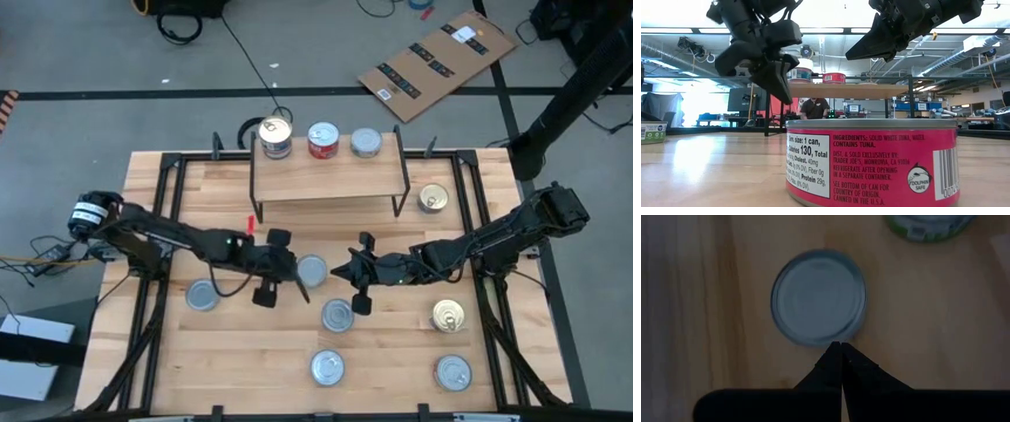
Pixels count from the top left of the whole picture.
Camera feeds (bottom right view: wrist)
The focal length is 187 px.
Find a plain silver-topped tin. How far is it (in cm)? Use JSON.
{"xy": [818, 297], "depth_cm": 15.8}
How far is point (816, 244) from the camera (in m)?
0.204
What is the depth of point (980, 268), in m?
0.161
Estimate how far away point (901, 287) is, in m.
0.175
